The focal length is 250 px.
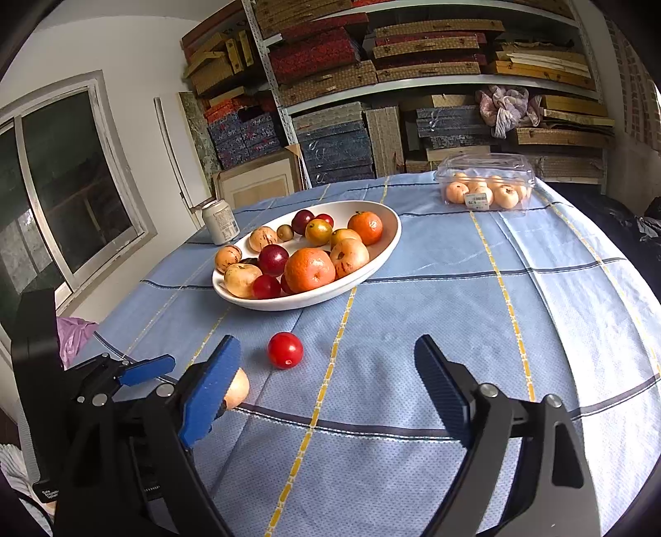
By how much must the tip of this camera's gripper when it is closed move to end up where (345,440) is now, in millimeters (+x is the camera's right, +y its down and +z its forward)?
(11, 77, 15)

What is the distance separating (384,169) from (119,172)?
1.555 meters

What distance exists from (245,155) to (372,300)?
161.3 cm

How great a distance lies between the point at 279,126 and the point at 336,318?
146.7cm

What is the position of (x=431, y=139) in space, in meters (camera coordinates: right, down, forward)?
(0.532, -0.667, 1.078)

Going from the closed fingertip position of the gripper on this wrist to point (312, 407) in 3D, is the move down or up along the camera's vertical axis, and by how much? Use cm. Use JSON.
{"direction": "down", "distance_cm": 6.6}

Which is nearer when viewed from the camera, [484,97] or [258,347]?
[258,347]

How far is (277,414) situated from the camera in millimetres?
173

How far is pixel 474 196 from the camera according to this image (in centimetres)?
34.0

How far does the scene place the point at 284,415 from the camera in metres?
0.171

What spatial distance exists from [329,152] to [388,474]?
144.7 cm

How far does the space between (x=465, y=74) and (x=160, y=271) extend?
4.780 feet

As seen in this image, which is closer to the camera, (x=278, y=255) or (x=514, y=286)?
(x=514, y=286)

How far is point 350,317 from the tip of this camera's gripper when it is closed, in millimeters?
115

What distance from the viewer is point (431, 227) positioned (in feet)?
1.121

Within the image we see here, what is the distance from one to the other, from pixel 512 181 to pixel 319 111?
3.947ft

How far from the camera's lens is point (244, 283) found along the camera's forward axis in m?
0.277

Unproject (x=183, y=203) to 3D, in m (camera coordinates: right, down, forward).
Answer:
(-0.915, -0.441, 1.395)

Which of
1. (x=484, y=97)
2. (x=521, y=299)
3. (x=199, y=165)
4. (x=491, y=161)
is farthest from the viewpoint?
(x=199, y=165)

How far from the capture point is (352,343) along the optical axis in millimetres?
214

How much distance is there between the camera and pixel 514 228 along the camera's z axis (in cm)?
28.2

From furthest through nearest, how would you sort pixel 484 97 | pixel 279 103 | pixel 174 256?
pixel 279 103 → pixel 484 97 → pixel 174 256

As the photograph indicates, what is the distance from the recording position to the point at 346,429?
0.494ft

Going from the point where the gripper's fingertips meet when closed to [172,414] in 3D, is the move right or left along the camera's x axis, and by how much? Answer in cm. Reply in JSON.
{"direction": "left", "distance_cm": 5.0}

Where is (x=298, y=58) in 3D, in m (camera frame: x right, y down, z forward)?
(-0.140, -1.065, 0.927)

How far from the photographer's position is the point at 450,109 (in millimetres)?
966

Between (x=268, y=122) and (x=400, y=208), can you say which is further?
(x=268, y=122)
